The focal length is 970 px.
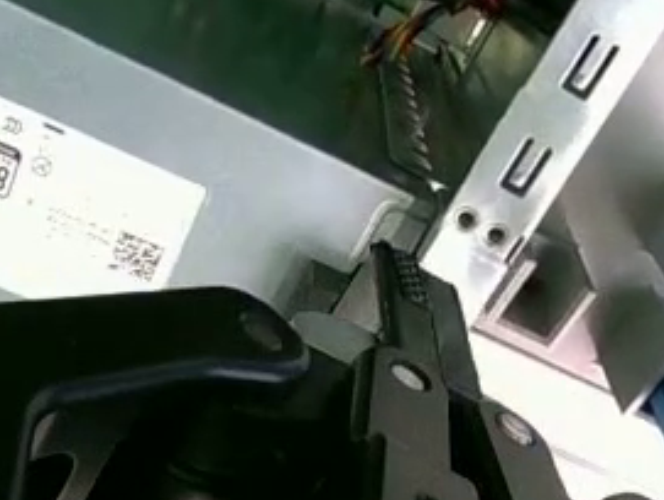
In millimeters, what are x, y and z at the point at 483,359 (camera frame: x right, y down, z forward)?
(65, 47, 413)

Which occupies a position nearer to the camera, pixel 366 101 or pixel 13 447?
pixel 13 447

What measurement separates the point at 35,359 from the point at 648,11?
0.130 m

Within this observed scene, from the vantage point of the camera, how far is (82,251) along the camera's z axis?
8.48 inches

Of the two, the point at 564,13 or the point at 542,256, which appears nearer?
the point at 564,13

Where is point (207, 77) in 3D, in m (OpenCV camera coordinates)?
(-0.026, -0.036, 0.210)

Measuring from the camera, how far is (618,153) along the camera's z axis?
36.5 centimetres

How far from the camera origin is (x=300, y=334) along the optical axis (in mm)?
135

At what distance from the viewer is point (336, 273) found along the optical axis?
0.215 m

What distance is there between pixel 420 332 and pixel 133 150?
89mm

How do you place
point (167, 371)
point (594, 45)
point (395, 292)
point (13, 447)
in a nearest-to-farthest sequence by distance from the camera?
point (13, 447), point (167, 371), point (395, 292), point (594, 45)

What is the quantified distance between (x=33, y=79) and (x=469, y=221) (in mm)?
92

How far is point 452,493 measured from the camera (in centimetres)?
9.9

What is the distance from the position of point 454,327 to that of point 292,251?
72mm

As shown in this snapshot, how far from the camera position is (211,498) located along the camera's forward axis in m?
0.109

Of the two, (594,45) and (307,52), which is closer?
(594,45)

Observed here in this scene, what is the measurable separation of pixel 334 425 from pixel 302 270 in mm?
102

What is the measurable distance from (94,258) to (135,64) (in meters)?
0.044

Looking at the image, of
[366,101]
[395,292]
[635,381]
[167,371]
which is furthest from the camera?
[635,381]

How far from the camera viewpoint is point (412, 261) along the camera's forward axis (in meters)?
0.167

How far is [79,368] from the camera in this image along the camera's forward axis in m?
0.096

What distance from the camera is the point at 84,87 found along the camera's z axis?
0.200 m

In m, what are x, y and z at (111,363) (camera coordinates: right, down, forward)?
(-0.023, 0.012, 0.099)
